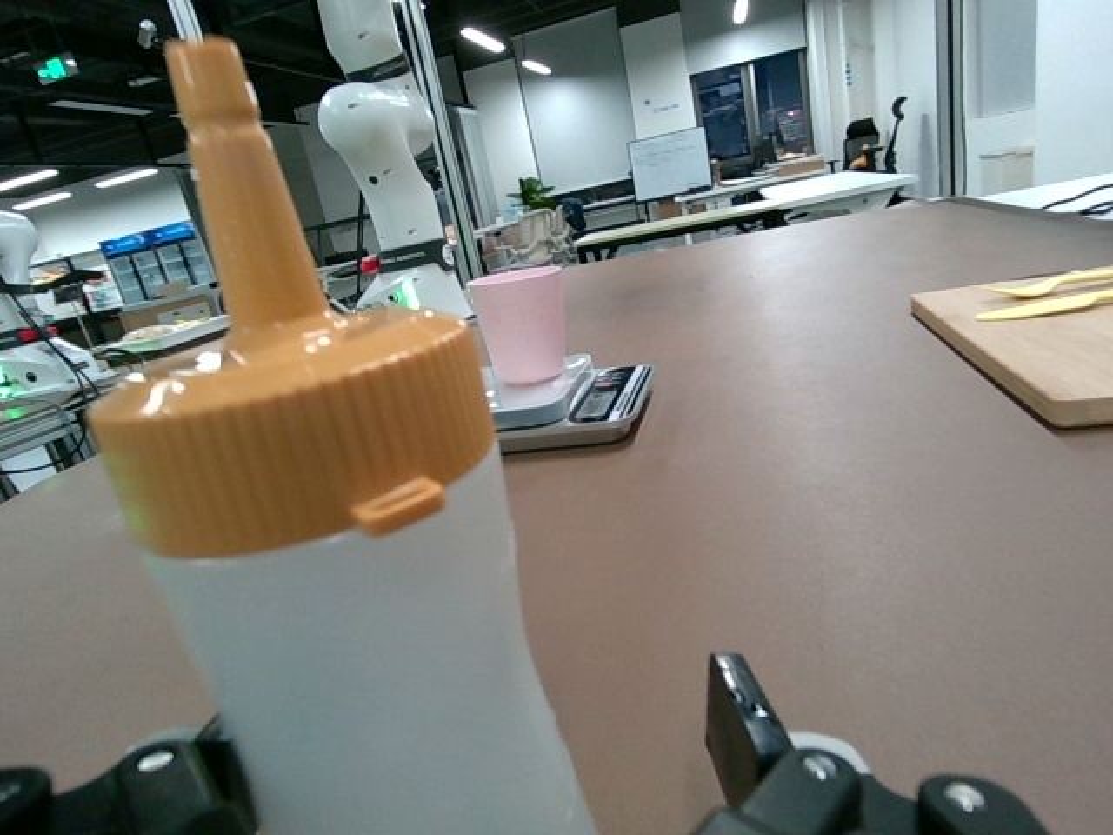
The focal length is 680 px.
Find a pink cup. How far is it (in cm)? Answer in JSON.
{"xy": [519, 305], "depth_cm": 50.9}
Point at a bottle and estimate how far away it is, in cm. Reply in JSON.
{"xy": [306, 477], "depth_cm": 7.5}
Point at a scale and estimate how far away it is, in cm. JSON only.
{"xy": [585, 407], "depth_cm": 50.8}
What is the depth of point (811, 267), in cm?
101.6
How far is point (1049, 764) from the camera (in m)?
0.18
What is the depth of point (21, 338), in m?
1.44
